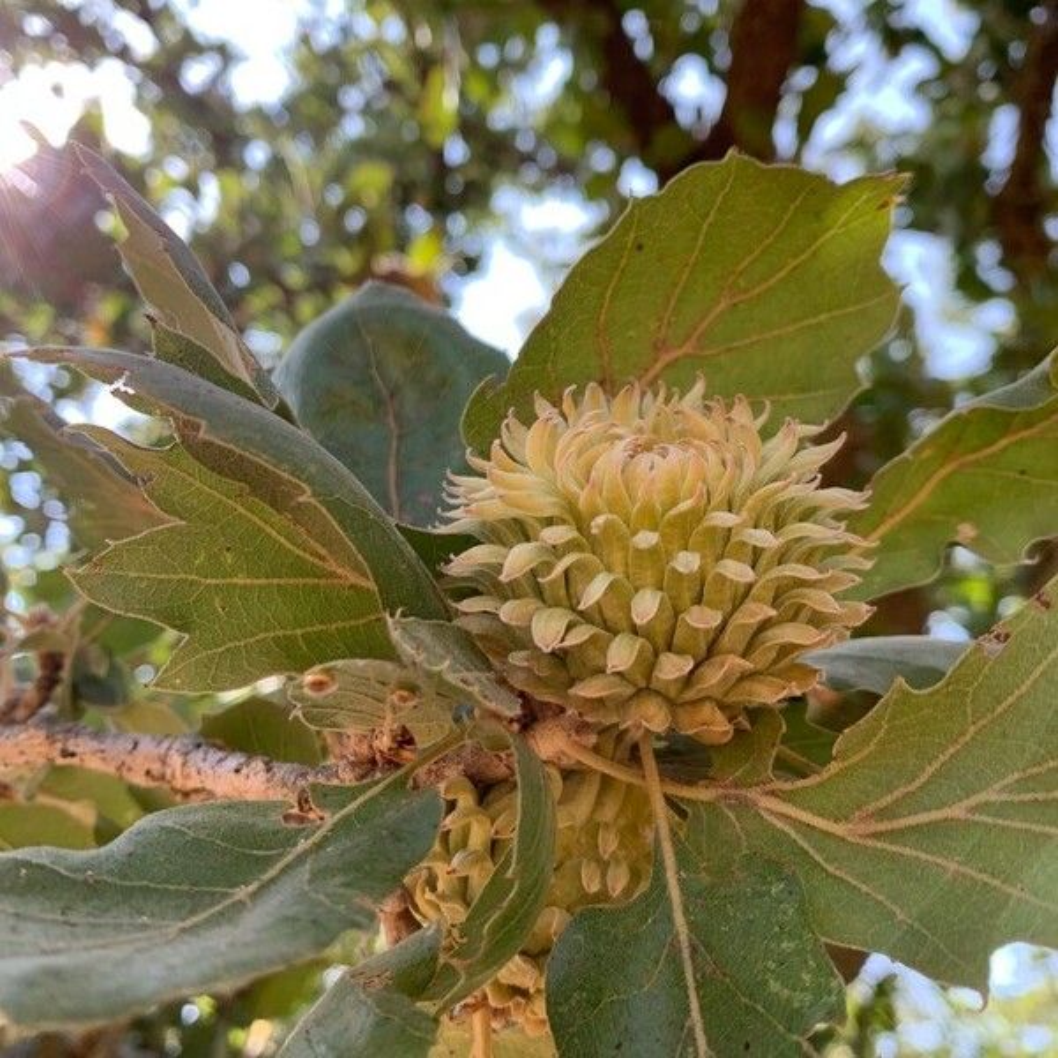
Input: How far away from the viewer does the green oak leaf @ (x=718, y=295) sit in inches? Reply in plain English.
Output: It's about 8 inches away.
